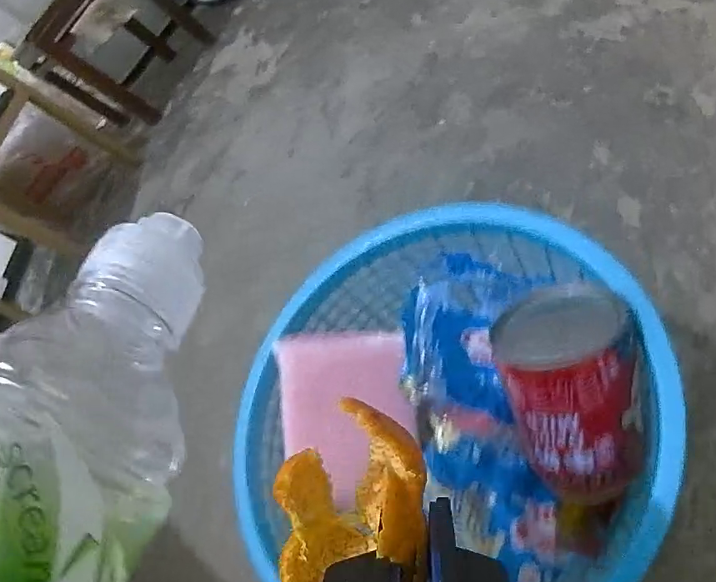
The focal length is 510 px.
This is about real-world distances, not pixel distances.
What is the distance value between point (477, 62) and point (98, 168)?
1059 mm

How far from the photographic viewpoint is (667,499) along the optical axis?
0.537 ft

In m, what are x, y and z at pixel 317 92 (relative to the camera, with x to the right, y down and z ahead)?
(-0.073, -0.330, 0.809)

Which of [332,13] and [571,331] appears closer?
[571,331]

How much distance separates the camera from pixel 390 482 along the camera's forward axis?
4.15 inches

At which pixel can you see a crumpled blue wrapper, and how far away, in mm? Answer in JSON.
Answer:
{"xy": [467, 379], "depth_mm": 262}

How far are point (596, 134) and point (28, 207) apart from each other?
1348 millimetres

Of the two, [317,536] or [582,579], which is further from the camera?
[582,579]

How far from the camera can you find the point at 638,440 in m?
0.20

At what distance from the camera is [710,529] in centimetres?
28.9

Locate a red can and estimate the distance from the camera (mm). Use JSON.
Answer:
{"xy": [575, 404], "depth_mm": 188}

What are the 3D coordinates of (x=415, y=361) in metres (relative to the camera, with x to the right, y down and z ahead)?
(0.031, 0.038, 0.276)

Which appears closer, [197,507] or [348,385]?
[348,385]

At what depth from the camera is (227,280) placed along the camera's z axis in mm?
724

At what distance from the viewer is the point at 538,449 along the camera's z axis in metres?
0.21

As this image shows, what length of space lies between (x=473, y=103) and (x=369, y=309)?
15.58 inches

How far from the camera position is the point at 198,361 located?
695mm

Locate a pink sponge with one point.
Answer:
(333,388)

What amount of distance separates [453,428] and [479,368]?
0.04m

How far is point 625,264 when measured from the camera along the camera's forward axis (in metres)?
0.42
